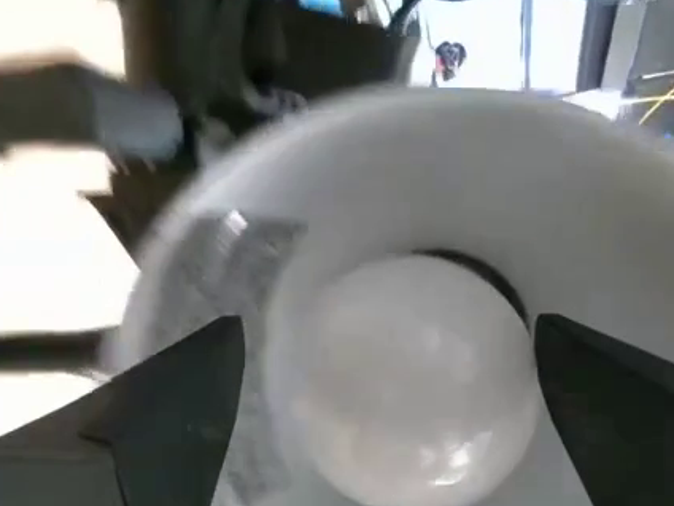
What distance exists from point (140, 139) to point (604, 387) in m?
0.105

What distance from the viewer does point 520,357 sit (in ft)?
0.402

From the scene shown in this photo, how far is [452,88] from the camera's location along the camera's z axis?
9.5cm

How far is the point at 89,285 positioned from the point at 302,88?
328 mm

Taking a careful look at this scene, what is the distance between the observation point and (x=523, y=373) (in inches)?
4.81

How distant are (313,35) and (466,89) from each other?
94mm

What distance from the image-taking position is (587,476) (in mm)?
86

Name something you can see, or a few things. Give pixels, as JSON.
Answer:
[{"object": "bulb", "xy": [406, 374]}]

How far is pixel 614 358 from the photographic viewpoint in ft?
0.264

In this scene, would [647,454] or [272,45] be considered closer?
[647,454]

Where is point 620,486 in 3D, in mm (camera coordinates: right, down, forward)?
(43, 36, 78)

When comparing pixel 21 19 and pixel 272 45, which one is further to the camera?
pixel 21 19

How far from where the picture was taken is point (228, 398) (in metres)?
0.096

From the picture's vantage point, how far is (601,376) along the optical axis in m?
0.081

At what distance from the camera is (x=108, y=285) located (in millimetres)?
448

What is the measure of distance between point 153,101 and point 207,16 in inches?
2.16

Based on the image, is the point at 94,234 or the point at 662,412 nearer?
the point at 662,412

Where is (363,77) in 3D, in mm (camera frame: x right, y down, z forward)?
(9, -57, 166)
